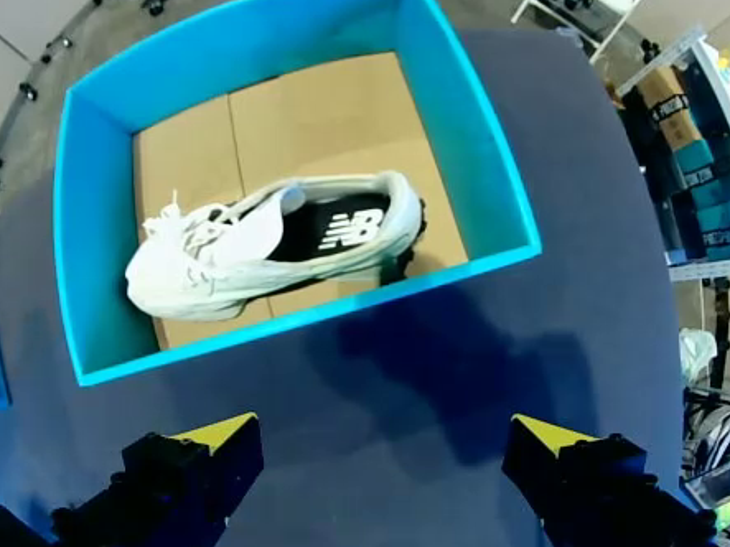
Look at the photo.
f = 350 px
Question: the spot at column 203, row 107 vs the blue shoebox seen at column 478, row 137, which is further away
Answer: spot at column 203, row 107

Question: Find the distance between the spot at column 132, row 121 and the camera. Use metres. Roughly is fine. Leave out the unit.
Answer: 0.33

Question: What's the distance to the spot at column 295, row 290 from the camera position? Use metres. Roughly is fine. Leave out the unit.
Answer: 0.35

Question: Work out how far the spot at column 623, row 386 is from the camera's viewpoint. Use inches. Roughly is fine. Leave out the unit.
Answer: 14

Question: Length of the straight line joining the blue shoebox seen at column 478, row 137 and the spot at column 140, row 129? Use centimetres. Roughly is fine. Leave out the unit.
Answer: 40

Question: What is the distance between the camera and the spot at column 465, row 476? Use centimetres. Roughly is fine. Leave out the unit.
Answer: 33

